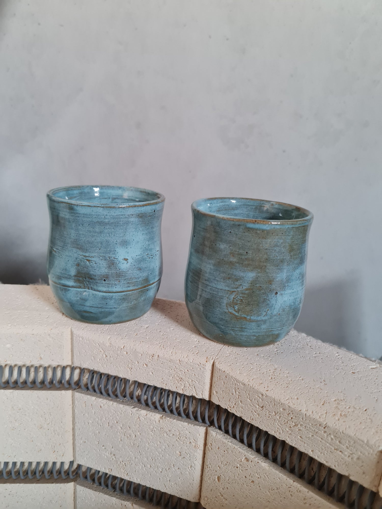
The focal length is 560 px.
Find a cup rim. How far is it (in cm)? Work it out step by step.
Location: (255, 221)
Edges: (191, 205), (312, 217)
Size in the image = sqrt((312 - 191)^2 + (217 - 205)^2) = 122 px
True size: about 8.1 cm
Distance from the camera = focal length * true size / size in the image = 560 * 8.1 / 122 = 37.2 cm
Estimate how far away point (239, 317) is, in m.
0.38
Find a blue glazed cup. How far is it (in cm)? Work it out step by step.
Location: (246, 269)
Edges: (237, 345), (254, 200)
Size in the image = sqrt((254 - 237)^2 + (345 - 200)^2) = 146 px
True size: about 9.9 cm
Distance from the camera = focal length * true size / size in the image = 560 * 9.9 / 146 = 38.0 cm
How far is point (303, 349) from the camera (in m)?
0.41
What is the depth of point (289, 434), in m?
0.36
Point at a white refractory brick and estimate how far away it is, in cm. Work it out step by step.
Location: (150, 349)
Edges: (72, 339), (213, 358)
Size in the image = sqrt((213 - 72)^2 + (358 - 339)^2) = 142 px
True size: about 10.4 cm
Distance from the camera = focal length * true size / size in the image = 560 * 10.4 / 142 = 41.0 cm
